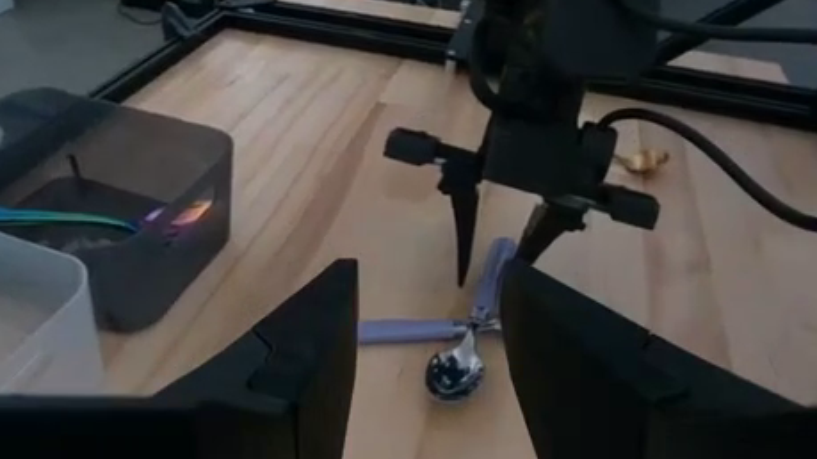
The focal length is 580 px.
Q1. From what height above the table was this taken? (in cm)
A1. 30.9

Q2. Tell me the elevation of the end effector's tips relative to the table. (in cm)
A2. 22.8

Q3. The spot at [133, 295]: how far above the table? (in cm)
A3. 3.0

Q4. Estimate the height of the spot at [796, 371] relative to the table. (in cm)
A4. 0.0

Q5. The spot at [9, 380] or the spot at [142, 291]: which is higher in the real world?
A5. spot at [9, 380]

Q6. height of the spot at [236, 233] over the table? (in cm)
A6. 0.0

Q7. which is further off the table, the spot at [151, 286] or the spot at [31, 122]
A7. spot at [31, 122]

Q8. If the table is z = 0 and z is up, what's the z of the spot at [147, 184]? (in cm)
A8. 1.7

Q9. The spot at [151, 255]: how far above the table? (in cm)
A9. 5.2

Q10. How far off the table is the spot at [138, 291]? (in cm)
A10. 3.1

